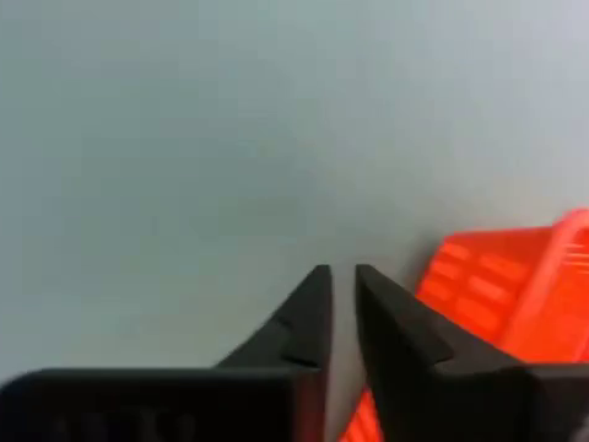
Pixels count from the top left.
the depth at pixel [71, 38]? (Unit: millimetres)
In this image, the depth of pixel [71, 38] is roughly 117 mm.

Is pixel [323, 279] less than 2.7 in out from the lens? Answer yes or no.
no

